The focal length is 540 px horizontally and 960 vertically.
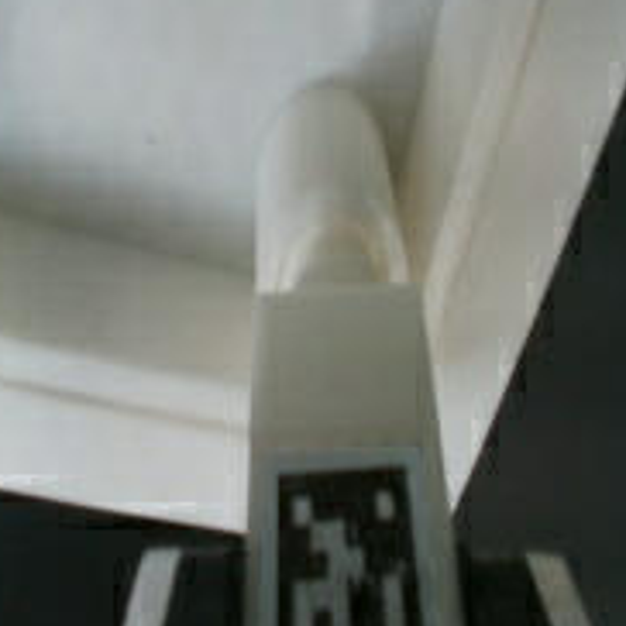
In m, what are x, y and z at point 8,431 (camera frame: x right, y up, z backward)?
(-0.070, -0.015, -0.125)

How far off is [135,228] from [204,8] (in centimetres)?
3.7

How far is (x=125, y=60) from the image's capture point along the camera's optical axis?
11.9 centimetres

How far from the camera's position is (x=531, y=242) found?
0.373ft

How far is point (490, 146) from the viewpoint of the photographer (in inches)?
4.11

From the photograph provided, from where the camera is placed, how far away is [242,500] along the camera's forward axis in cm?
13.8

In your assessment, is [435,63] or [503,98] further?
[435,63]

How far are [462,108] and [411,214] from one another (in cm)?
2.3

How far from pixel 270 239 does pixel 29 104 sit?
58 mm

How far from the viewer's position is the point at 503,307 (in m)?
0.120

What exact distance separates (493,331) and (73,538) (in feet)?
0.456

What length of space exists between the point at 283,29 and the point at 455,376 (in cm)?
5.9

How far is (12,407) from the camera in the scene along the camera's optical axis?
0.122 m

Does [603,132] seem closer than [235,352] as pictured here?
Yes

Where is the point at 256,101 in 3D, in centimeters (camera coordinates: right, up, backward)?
(-1.3, 2.7, -12.5)

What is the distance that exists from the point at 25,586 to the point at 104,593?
0.085 ft

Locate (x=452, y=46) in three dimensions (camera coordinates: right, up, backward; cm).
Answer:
(2.9, 3.1, -11.4)

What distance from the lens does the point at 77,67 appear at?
0.119 m

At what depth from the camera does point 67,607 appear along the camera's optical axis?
0.639 feet

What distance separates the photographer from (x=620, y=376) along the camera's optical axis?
0.568 ft
